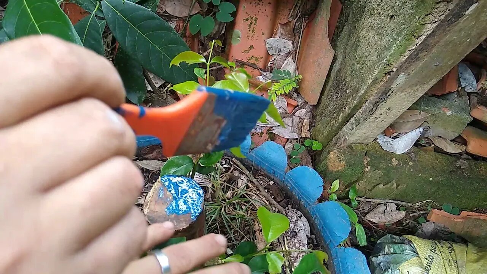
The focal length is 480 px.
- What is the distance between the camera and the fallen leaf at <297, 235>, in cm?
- About 82.5 centimeters
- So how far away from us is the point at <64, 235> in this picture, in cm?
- About 31.3 centimeters
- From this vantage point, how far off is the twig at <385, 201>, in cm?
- About 92.3 centimeters
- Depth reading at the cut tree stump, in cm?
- About 60.4 centimeters
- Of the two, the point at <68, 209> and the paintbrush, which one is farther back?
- The paintbrush
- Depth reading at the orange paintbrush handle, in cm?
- About 37.6 centimeters
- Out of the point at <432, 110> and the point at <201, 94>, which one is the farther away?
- The point at <432, 110>
